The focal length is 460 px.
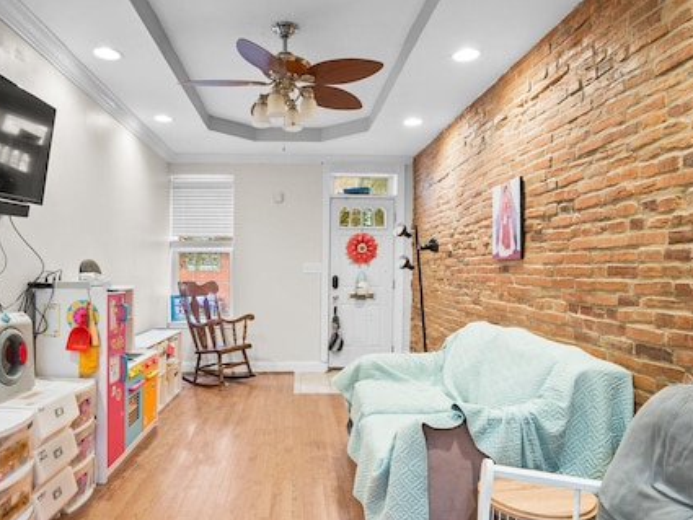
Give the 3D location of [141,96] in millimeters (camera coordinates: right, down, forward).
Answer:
(-1593, -1256, 3402)

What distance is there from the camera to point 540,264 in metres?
2.72

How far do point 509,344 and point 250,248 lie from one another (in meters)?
3.41

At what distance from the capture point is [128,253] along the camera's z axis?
391 centimetres

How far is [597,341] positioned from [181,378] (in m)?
3.89

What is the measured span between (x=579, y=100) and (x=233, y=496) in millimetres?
2738

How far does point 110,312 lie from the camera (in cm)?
260

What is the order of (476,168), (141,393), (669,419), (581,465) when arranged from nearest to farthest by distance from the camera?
(669,419) → (581,465) → (141,393) → (476,168)

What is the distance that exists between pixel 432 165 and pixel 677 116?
10.0 feet

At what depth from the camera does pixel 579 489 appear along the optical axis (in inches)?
59.9

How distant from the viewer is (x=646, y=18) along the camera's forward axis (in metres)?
1.96

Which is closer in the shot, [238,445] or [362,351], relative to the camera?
[238,445]

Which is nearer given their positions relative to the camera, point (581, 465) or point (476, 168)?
point (581, 465)

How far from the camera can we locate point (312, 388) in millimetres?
4723

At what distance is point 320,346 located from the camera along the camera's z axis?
546cm

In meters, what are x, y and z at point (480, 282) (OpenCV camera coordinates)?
(0.98, 0.17, 3.58)

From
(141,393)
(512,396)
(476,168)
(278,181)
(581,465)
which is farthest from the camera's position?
(278,181)

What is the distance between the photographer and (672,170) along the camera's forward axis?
1.82 metres

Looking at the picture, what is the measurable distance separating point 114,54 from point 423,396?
112 inches

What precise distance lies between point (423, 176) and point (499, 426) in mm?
3599

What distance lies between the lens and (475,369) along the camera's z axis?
9.26 feet

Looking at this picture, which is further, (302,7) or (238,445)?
(238,445)

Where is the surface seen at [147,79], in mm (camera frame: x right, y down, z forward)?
(-1400, -1265, 3094)
